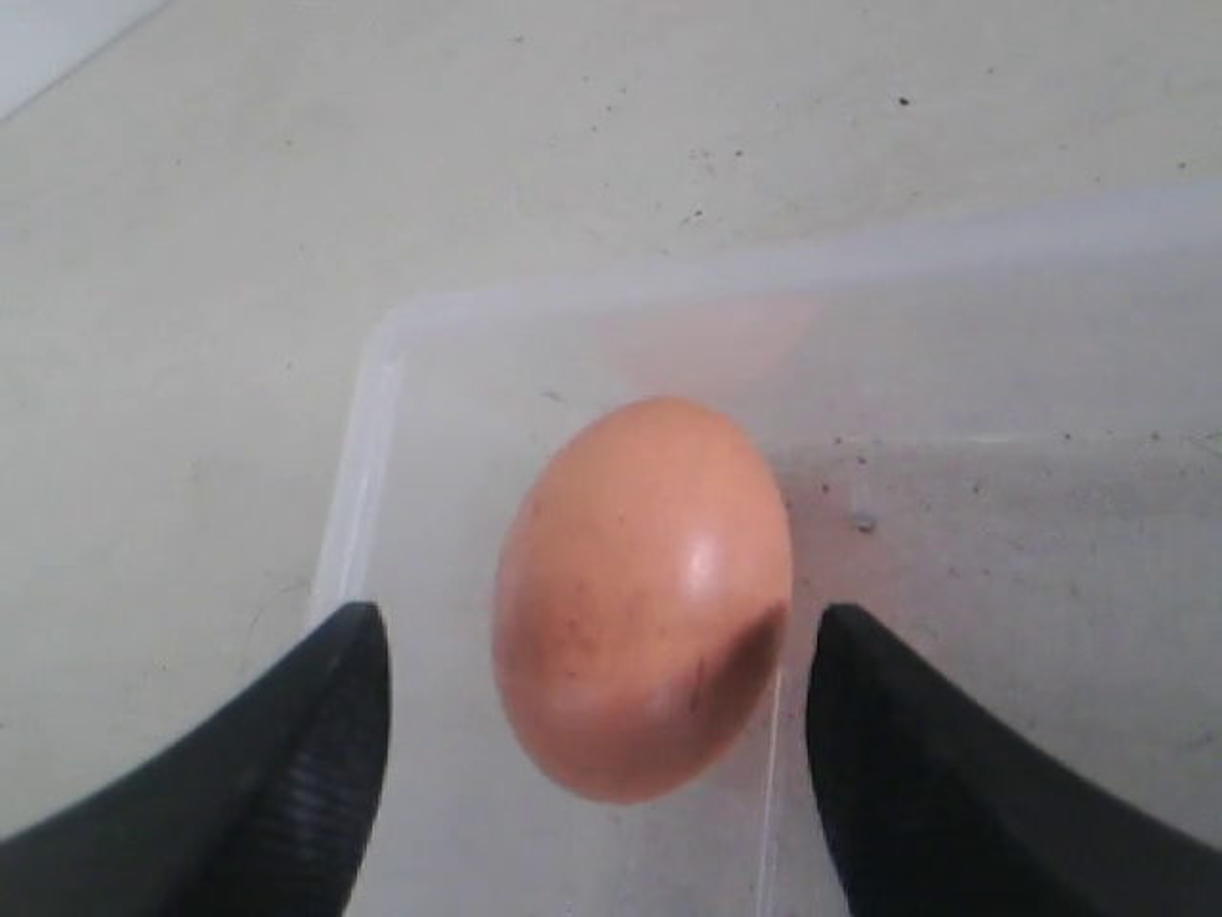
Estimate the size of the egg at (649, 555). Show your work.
Real size ≈ 5.5 cm
Edges: (604, 801), (679, 399)
Size in pixels = √((679 − 604)² + (801 − 399)²) = 409 px
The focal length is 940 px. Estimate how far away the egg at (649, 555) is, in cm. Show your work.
Depth = focal length × real size ÷ size in pixels = 940 × 5.5 ÷ 409 = 12.6 cm
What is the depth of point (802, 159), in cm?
17.6
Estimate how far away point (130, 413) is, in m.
0.309
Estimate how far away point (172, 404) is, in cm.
29.4
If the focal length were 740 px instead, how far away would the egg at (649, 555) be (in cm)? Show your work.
Depth = focal length × real size ÷ size in pixels = 740 × 5.5 ÷ 409 = 10.0 cm
